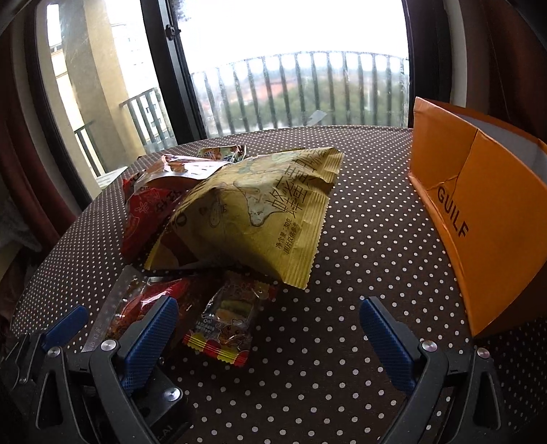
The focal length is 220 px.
closer one? the surface at column 129, row 341 / the surface at column 437, row 178
the surface at column 129, row 341
The surface at column 236, row 89 further away than the surface at column 391, row 131? (Y/N)
Y
From the camera's point of view, which is nearer: the surface at column 347, row 194 or the surface at column 237, row 113?
the surface at column 347, row 194
How far away does the surface at column 335, row 288 sit from the point where this was shot?
16.3 cm
Not the pixel distance, the real one: how far is the surface at column 347, row 194 from the surface at column 237, row 113?
56.1 cm
